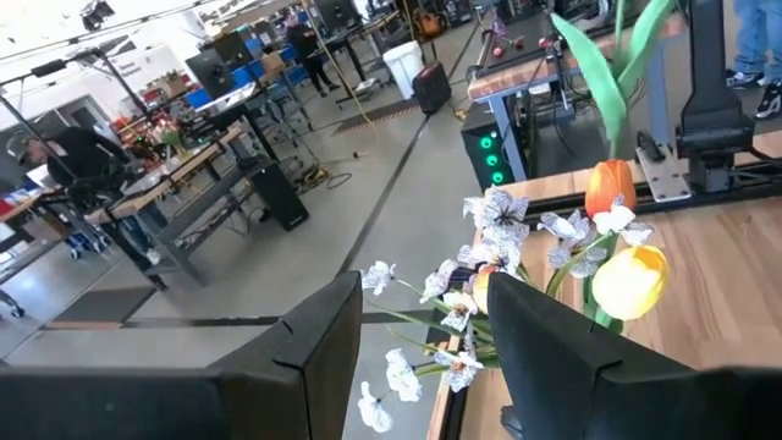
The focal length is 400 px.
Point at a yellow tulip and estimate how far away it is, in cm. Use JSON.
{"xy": [631, 279], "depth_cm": 21.7}
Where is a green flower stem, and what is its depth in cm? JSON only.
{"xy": [563, 270], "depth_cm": 26.8}
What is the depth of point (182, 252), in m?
3.31
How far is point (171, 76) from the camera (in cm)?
471.2
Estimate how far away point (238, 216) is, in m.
4.01
